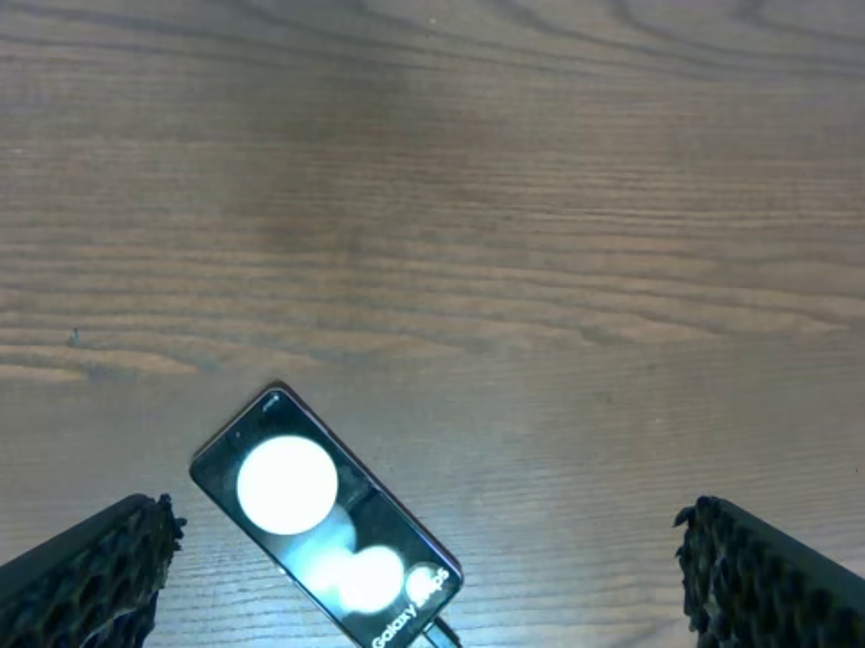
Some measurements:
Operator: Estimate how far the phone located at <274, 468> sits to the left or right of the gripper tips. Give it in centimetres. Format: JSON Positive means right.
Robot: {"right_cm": -8.8}
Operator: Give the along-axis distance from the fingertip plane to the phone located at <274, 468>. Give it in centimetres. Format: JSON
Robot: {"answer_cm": 19.3}
